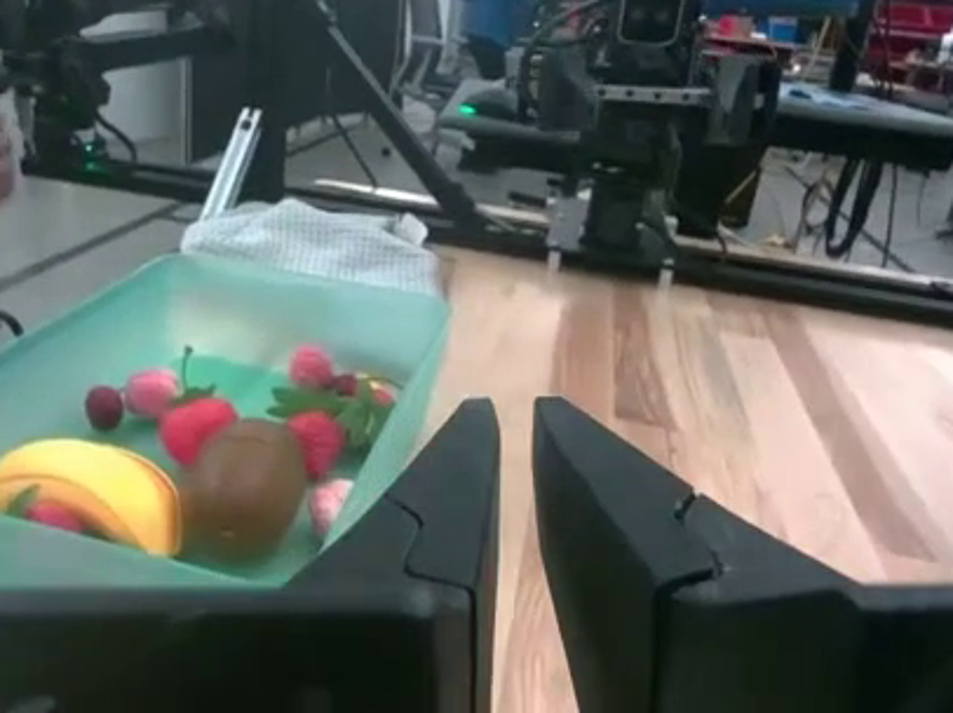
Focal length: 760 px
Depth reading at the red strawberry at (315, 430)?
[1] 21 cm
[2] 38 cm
2
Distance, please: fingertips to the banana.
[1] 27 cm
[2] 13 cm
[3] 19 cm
1
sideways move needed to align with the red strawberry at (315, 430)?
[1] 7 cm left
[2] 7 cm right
1
